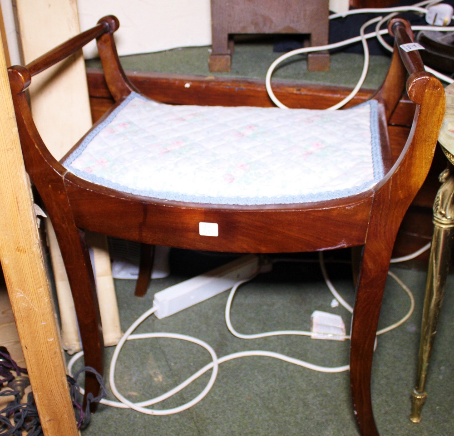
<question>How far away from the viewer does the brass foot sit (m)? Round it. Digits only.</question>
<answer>1.3</answer>
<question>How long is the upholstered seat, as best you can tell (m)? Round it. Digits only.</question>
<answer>0.4</answer>
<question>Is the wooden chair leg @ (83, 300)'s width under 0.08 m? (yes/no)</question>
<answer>yes</answer>
